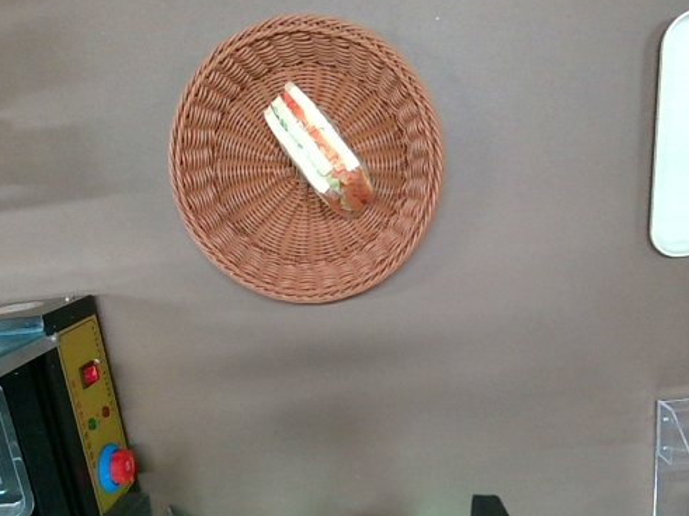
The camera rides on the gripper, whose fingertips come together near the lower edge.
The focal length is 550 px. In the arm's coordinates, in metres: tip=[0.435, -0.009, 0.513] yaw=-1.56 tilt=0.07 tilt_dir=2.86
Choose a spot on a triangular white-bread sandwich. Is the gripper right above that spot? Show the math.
Triangular white-bread sandwich: at (303, 132)
Spot straight below the gripper: (350, 281)
Gap right in the image ≈ -0.043 m
Gap up in the image ≈ 0.155 m
Image right, in the arm's axes = (cos(yaw), sin(yaw)) = (cos(-1.56), sin(-1.56)) = (0.011, -1.000)
Image up, in the arm's axes = (-sin(yaw), cos(yaw)) = (1.000, 0.011)
Move = gap right * image right + gap up * image up = -0.043 * (0.011, -1.000) + 0.155 * (1.000, 0.011) = (0.155, 0.045) m
New position = tip + move = (0.435, -0.009) + (0.155, 0.045) = (0.590, 0.036) m
Distance to move = sqrt(0.155^2 + 0.045^2) = 0.161 m
Lined up (within 0.02 m)? 0.161 >= 0.02, so no
